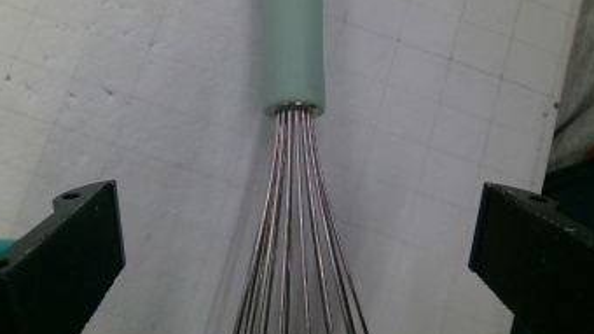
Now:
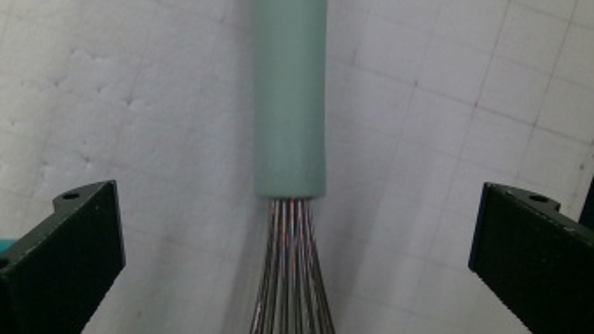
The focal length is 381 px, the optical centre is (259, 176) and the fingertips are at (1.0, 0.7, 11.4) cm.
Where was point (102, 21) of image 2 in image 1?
out of view
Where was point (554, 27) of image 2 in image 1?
[509, 0]
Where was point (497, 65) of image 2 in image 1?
[465, 27]
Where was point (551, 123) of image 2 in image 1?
[515, 77]
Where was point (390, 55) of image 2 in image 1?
[376, 15]
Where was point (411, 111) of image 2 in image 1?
[395, 61]
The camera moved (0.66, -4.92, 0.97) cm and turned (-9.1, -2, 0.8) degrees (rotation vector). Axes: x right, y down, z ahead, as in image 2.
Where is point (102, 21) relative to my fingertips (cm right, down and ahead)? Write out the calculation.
Same point in image 1: out of view, so can't triangulate
Estimated depth ≈ 13.1 cm
Right of the camera = (x − centre x) × depth ÷ focal length = (102 − 259) × 13.1 ÷ 381 = -5.4 cm
Down from the camera = (y − centre y) × depth ÷ focal length = (21 − 176) × 13.1 ÷ 381 = -5.3 cm
Offset = (right, down, depth) − fingertips = (-5.4, -5.3, 13.1) − (1.0, 0.7, 11.4) = (-6.4, -6.0, 1.7) cm
Between the fingers? no
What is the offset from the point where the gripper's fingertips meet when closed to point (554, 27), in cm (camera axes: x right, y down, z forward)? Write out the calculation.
Same point in image 1: (509, 0)
Lens distortion: small
Without the rotation = (509, 0) rotated by (9.1, 2, -0.8) degrees = (551, -90)
Disparity in y = -90 − 27 = -117 px
Pixels from centre = -90 − 176 = -266 px
Depth = (focal length × move down − pixels from centre × move ahead) ÷ disparity = (381 × (-4.92) − (-266) × 0.97) ÷ (-117) = (-1874.52 − (-258.02)) ÷ (-117) = -1616.5 ÷ (-117) = 13.8 cm
Right of the camera ≈ 10.9 cm
Down from the camera ≈ -5.5 cm
Offset = (right, down, depth) − fingertips = (10.9, -5.5, 13.8) − (1.0, 0.7, 11.4) = (9.9, -6.2, 2.4) cm
Between the fingers? no
